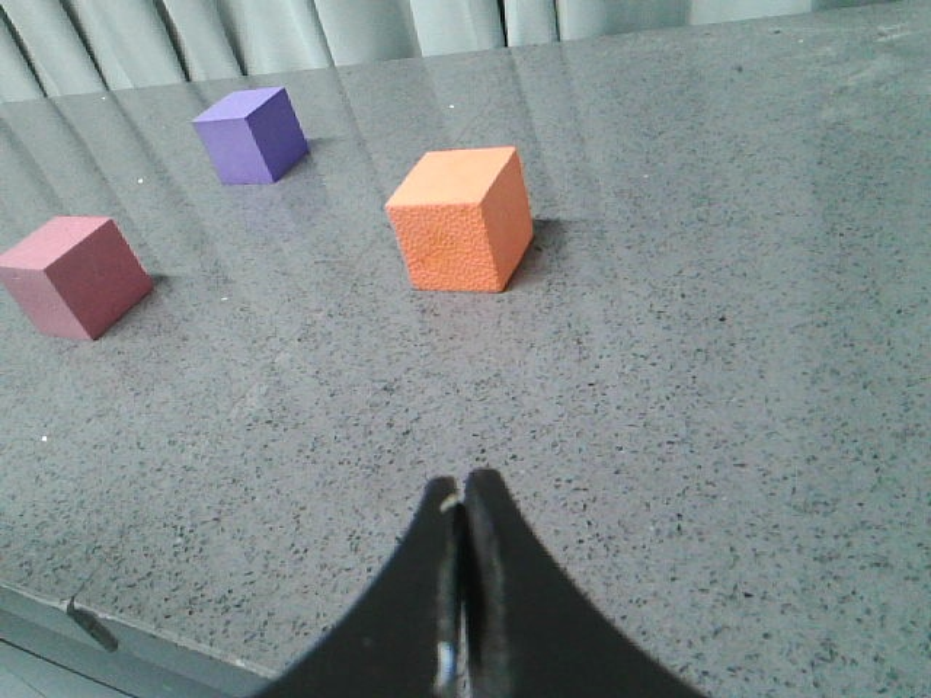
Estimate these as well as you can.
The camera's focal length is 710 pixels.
**Question:** If someone said the orange block located at [457, 210] is nearer the camera than the purple cube located at [250, 131], would they be wrong or right?
**Answer:** Right.

**Question:** Ranking the objects by how close they appear to the image's bottom edge, closest first, does the purple cube located at [250, 131] rank above the pink-red block located at [76, 275]?
**Answer:** No.

**Question:** Ranking the objects by how close they appear to the image's bottom edge, closest first, does the pink-red block located at [76, 275] rank above the purple cube located at [250, 131]?
**Answer:** Yes.

**Question:** In a camera frame with z pointing forward, is the z-offset from the purple cube located at [250, 131] to the orange block located at [457, 210] positive or negative?
**Answer:** Negative.

**Question:** Someone sees this photo directly on a screen. Which half, right or left, should they look at to find the pink-red block located at [76, 275]?
**Answer:** Left.

**Question:** Would the orange block located at [457, 210] have to shift left in the image to move horizontally toward the pink-red block located at [76, 275]?
**Answer:** Yes.

